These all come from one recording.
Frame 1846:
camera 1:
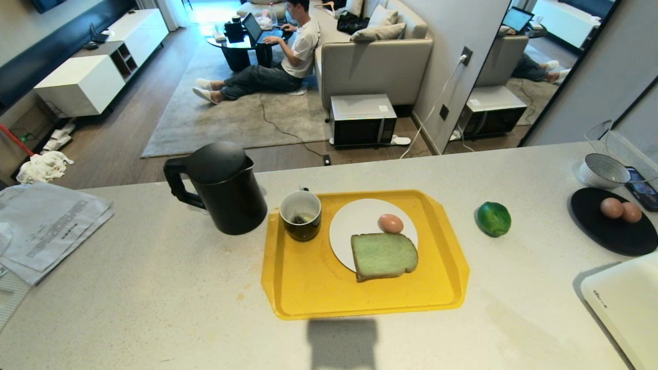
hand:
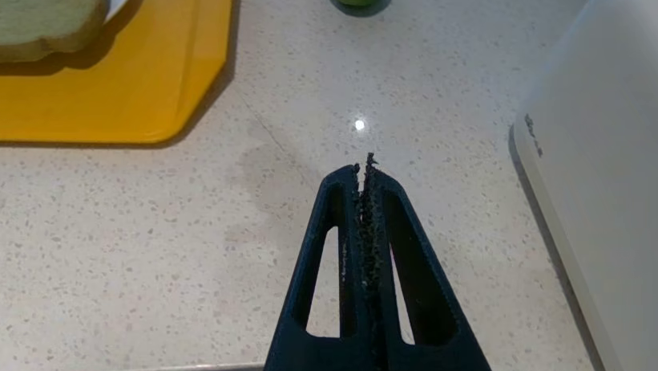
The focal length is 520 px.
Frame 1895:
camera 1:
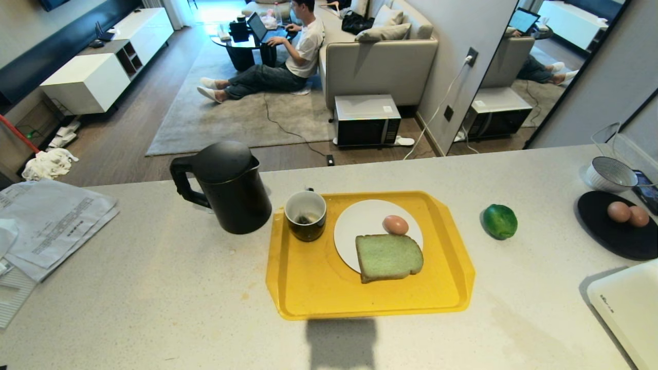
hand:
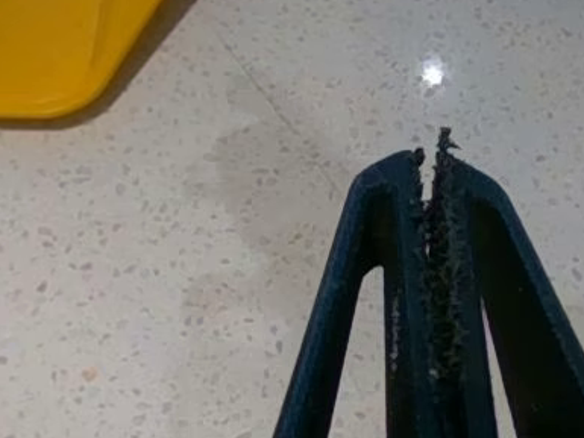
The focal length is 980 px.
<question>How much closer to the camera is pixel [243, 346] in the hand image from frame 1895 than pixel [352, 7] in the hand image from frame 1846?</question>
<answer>13.5 cm</answer>
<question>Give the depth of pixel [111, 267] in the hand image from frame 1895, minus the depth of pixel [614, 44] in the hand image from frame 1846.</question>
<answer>8.0 cm</answer>
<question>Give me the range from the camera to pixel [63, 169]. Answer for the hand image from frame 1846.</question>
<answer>about 38.0 cm</answer>
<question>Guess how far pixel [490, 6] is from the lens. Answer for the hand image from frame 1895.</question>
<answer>about 43.5 cm</answer>
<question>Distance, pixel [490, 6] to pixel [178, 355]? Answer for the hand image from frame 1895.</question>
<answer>about 21.1 cm</answer>
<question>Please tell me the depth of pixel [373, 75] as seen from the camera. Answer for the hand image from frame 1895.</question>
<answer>about 41.6 cm</answer>
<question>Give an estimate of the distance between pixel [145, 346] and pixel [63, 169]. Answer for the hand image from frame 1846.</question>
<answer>about 15.4 cm</answer>
